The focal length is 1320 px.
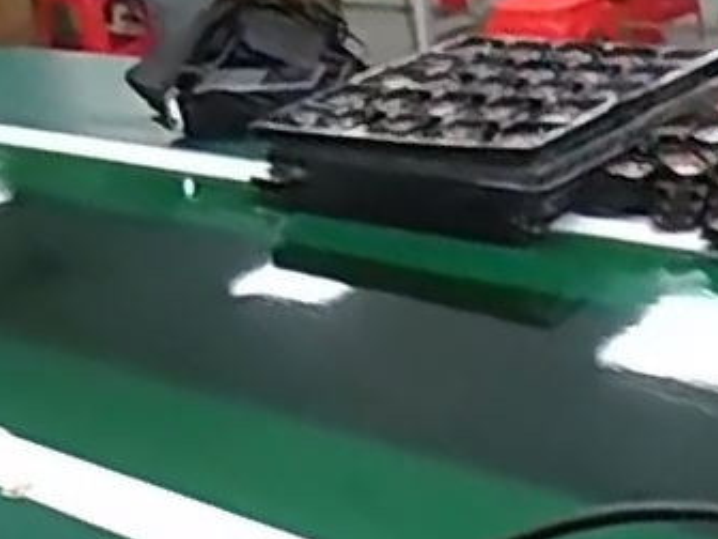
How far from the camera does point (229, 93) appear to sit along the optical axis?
1357 millimetres

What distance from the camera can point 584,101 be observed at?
1.076m

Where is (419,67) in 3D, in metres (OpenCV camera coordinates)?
(0.058, -0.193, 1.269)

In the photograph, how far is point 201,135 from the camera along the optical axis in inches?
55.49

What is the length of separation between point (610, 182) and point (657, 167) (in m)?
0.042

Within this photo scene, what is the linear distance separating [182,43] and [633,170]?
618mm

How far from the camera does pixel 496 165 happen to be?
1.024 m

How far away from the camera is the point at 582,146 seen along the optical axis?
3.344ft

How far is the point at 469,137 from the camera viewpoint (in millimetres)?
1048

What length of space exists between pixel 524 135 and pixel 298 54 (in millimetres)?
432

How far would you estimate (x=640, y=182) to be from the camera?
998mm

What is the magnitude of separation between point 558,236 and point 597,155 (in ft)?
0.237

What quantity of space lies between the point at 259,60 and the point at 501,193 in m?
0.471

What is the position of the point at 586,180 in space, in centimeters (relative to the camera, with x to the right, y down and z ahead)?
(17.5, -6.9, 101.0)

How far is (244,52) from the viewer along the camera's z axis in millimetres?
1390

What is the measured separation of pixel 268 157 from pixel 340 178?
0.067 metres

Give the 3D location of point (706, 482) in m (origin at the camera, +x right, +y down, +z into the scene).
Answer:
(0.399, 0.246, 1.491)

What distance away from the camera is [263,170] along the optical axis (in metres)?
1.211
